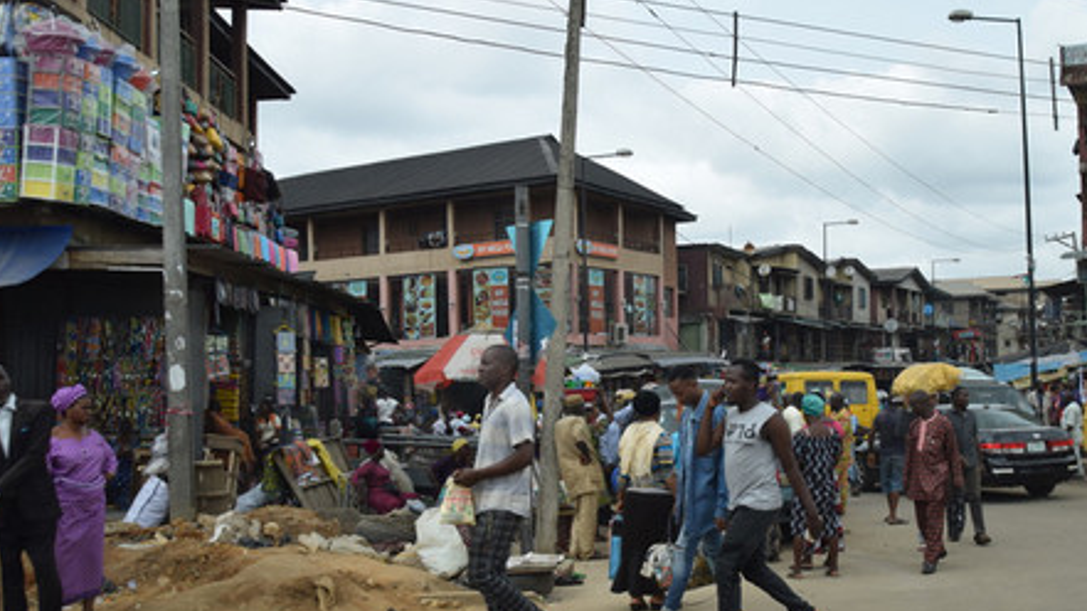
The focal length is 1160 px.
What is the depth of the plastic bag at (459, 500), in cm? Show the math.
Opposite edges: (452, 480), (453, 525)
Actual span ~ 26.7 cm
Apparent span = sqrt((453 - 452)**2 + (525 - 480)**2) = 45 px
Distance = focal length * actual span / apparent span = 1160 * 26.7 / 45 = 688.3 cm
